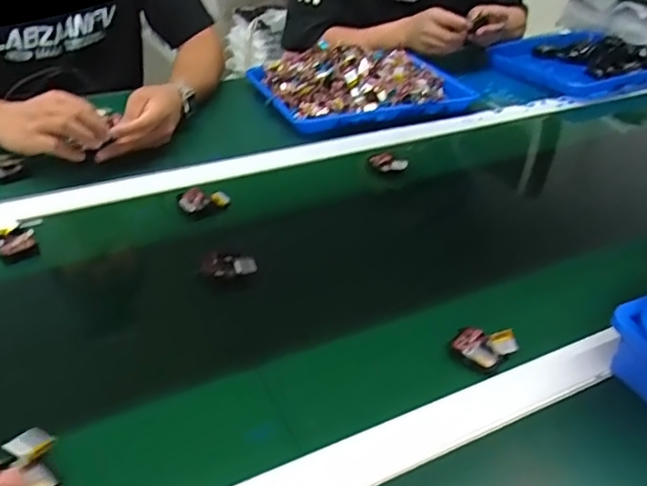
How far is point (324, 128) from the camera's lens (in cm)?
87.1

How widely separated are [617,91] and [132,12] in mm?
871

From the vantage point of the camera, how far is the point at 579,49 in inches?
46.01

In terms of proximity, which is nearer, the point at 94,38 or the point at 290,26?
the point at 94,38

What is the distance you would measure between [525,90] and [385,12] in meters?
0.387

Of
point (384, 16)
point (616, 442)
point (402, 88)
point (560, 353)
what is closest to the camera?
point (616, 442)

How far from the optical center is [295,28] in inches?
49.18

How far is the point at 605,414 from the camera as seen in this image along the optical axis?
0.483 meters

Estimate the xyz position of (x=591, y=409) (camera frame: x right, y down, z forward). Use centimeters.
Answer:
(21.7, 13.5, 48.2)

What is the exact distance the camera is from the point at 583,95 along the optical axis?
1.048 meters

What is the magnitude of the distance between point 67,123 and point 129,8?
418 millimetres

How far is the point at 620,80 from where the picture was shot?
107.6cm

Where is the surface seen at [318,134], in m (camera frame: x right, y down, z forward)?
(-0.007, -0.161, 0.872)

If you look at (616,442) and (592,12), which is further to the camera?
(592,12)

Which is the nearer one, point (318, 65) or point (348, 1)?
point (318, 65)

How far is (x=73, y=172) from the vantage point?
0.777m

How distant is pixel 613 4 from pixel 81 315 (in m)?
1.232

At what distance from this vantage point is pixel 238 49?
7.932ft

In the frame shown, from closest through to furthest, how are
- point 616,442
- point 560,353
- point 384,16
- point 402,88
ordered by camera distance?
point 616,442
point 560,353
point 402,88
point 384,16

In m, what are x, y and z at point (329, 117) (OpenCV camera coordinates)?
(0.009, -0.188, 0.876)

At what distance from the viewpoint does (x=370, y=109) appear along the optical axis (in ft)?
2.918

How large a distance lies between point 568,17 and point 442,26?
48.3 cm

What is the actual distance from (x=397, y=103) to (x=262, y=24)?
154.9 centimetres
